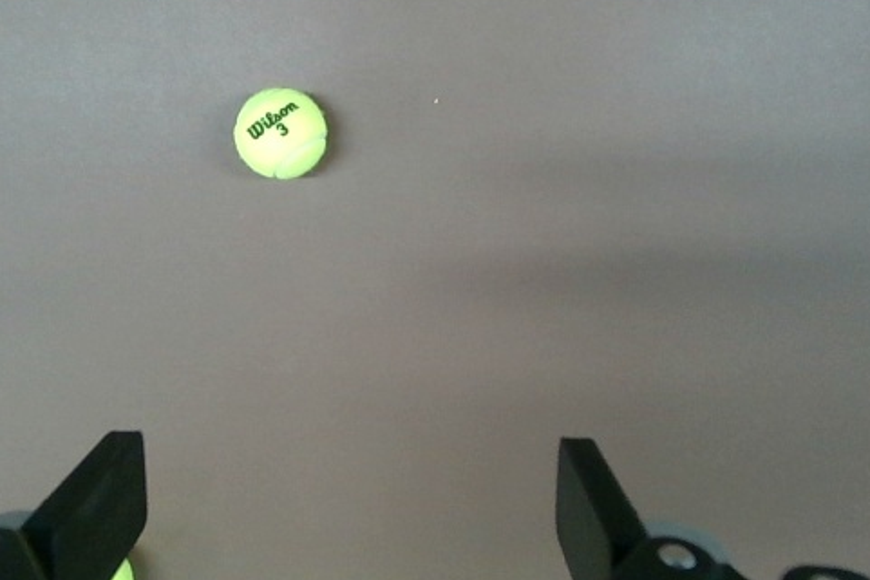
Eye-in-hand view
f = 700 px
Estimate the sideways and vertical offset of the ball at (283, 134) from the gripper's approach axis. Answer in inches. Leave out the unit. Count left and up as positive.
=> [2.8, 3.4]
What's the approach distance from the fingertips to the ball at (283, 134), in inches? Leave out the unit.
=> 13.7
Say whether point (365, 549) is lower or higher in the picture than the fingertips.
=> lower
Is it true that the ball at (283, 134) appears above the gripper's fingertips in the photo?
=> yes
